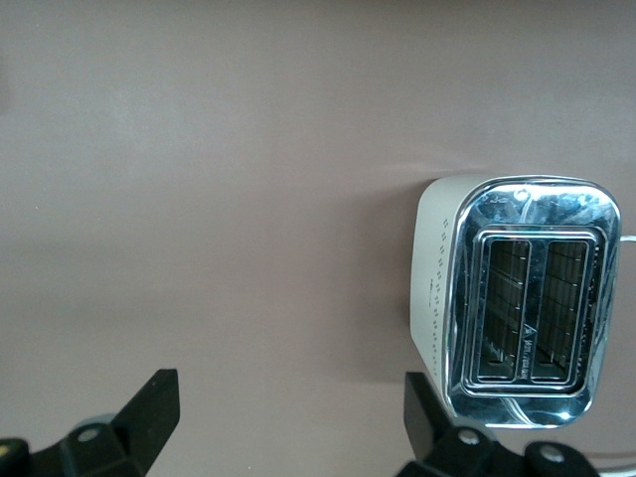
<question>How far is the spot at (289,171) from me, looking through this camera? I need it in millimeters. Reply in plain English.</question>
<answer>512 millimeters or so.</answer>
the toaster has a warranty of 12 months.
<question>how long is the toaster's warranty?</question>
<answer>the toaster's warranty is 12 months.</answer>
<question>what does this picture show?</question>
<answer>it shows a two-slot toaster on a plain, pale surface, with a robot gripper's black fingers at the bottom edge.</answer>
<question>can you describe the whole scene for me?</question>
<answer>a white toaster with a shiny chrome top sits on the right side of a plain, light grayish-beige surface. its two slots look empty, and a pale cord runs off to the right. two black gripper fingers poke in from the bottom of the view.</answer>
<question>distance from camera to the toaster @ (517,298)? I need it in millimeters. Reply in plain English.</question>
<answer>Roughly 361 millimeters.</answer>
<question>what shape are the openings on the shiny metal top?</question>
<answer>they're long, narrow rectangles.</answer>
